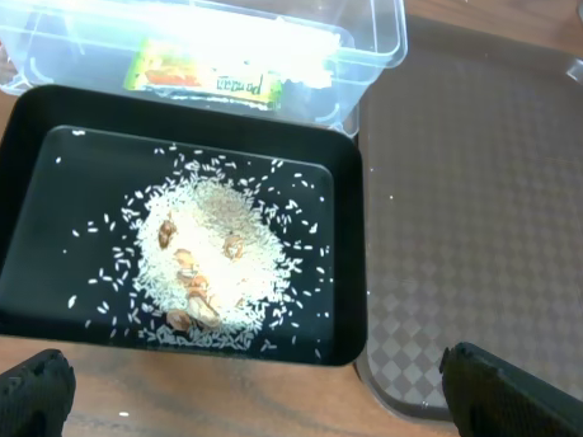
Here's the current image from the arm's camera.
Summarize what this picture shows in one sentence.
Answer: A gripper is held over a wooden surface with a dark tray of scattered white grains and some brownish pieces, next to a clear plastic container and a dark textured mat or tray.
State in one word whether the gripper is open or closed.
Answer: Open
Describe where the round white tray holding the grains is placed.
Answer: The tray holding the grains is actually black and rectangular, and it sits on a wooden surface.
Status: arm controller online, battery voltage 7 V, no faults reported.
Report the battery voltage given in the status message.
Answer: The battery voltage is 7 V.
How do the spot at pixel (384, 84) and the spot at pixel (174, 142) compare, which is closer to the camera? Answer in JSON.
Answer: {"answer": "spot at pixel (174, 142)"}
